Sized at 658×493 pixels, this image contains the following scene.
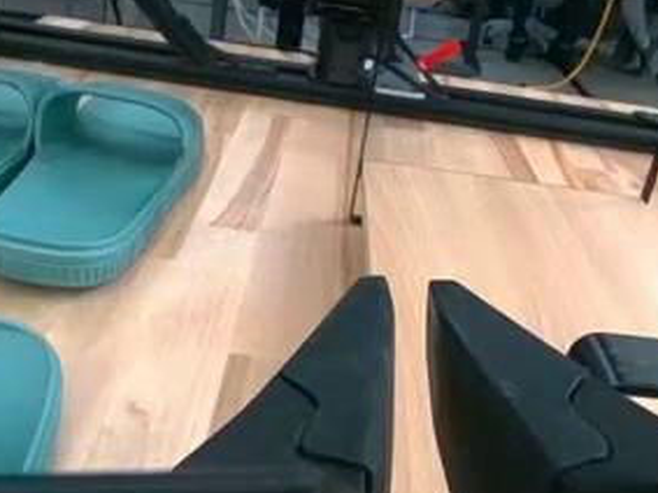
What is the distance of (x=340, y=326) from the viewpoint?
0.090 meters

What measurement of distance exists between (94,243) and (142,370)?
80mm

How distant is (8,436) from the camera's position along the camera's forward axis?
27.5 centimetres

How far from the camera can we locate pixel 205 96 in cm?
71.9

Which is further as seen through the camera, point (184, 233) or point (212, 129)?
point (212, 129)

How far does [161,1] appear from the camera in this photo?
2.324ft

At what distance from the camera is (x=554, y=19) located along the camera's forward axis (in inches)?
181.18

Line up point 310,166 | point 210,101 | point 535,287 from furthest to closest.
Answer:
point 210,101
point 310,166
point 535,287

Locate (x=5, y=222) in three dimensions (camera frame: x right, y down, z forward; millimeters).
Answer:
(-170, -14, 406)

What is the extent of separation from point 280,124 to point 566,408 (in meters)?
0.625

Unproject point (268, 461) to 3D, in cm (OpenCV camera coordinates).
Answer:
(-0.5, 1.7, 6.2)

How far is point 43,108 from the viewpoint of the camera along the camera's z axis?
0.497 metres

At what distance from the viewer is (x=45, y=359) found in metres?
0.307

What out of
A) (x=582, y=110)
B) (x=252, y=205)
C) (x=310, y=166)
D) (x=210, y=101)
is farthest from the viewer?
(x=582, y=110)

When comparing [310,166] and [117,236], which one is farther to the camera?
[310,166]

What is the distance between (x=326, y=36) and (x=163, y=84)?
6.48 inches

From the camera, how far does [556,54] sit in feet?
15.304

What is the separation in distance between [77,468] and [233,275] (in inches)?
6.34

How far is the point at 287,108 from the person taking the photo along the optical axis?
0.721 m

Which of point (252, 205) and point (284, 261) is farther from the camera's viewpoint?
point (252, 205)

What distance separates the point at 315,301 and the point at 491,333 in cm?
35.2

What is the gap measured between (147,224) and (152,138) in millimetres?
125

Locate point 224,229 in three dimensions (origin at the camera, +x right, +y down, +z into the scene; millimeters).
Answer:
(-68, -12, 496)
